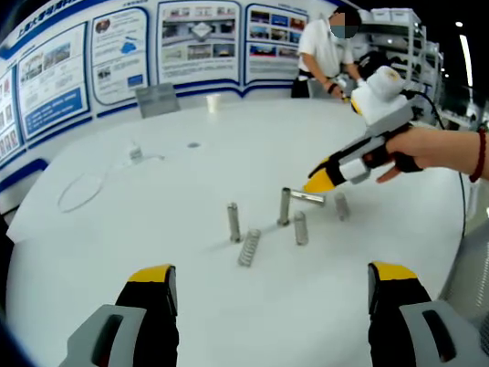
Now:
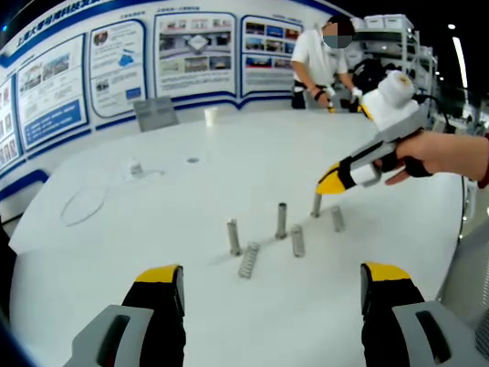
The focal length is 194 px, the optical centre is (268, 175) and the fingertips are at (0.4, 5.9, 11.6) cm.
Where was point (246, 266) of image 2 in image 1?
[246, 253]
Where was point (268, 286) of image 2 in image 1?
[269, 274]
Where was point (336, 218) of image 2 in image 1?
[340, 206]
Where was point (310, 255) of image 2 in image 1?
[313, 243]
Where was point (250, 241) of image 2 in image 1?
[251, 227]
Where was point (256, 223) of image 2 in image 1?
[258, 208]
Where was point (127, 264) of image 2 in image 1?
[124, 252]
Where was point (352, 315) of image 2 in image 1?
[355, 308]
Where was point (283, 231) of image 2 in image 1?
[285, 218]
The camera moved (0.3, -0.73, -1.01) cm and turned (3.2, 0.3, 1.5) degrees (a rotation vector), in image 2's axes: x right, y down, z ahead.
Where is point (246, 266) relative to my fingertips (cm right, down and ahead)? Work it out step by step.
Same point in image 1: (246, 253)
Lens distortion: small
With the camera's turn undone = (246, 253) rotated by (-3.2, -0.3, -1.5) degrees = (247, 267)
Disparity in x = 247 − 246 = 1 px, too small to triangulate
Estimated depth ≈ 22.9 cm
Right of the camera ≈ -2.9 cm
Down from the camera ≈ 11.7 cm
Offset = (right, down, depth) − fingertips = (-2.9, 11.7, 22.9) − (0.4, 5.9, 11.6) = (-3.3, 5.8, 11.3) cm
If I closed now, would that point be between the fingertips? no
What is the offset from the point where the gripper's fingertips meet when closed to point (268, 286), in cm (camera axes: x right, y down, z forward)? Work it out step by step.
Same point in image 1: (269, 274)
Lens distortion: too large to triangulate
Estimated depth ≈ 20.3 cm
Right of the camera ≈ 0.0 cm
Down from the camera ≈ 13.1 cm
Offset = (right, down, depth) − fingertips = (0.0, 13.1, 20.3) − (0.4, 5.9, 11.6) = (-0.4, 7.2, 8.7) cm
If I closed now, would that point be between the fingertips? no
